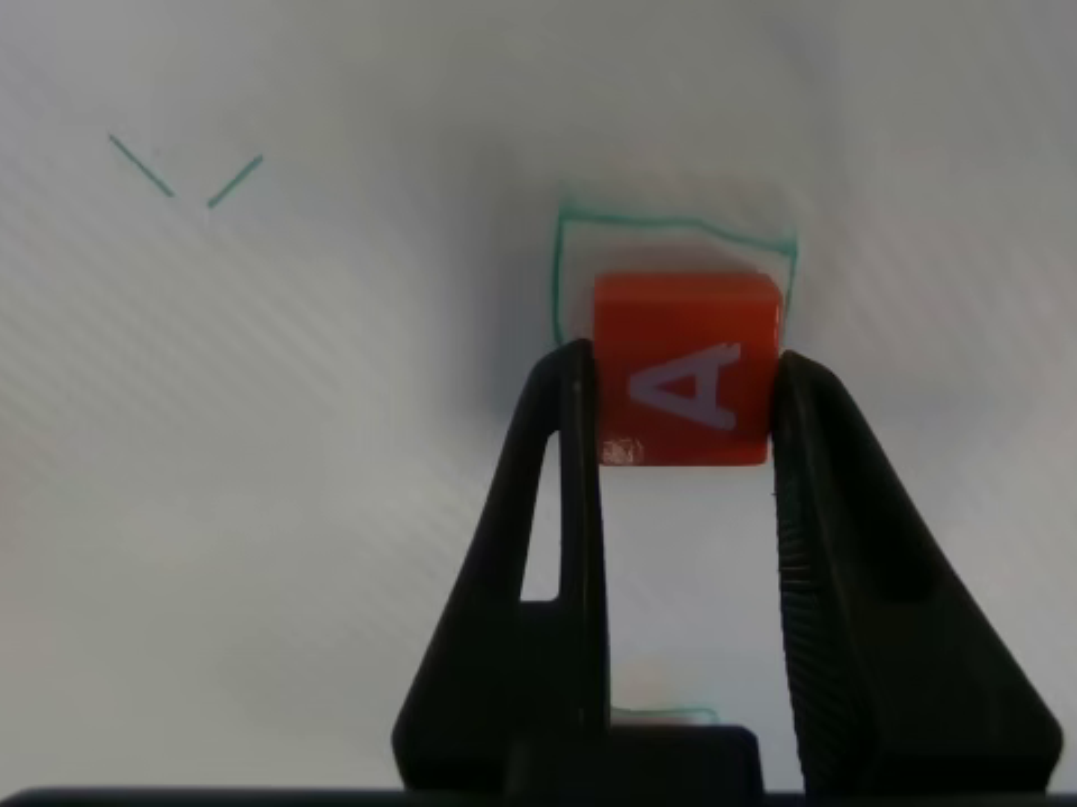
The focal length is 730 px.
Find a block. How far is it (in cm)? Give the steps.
Position in the image: (687, 323)
Edge pixels: (687, 274), (687, 465)
Apparent size = 465 − 274 = 191 px
True size ≈ 3.1 cm
Depth = focal length × true size / apparent size = 730 × 3.1 / 191 = 11.8 cm
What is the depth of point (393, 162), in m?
0.115
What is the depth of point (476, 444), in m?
0.137
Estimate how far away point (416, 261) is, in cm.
12.2
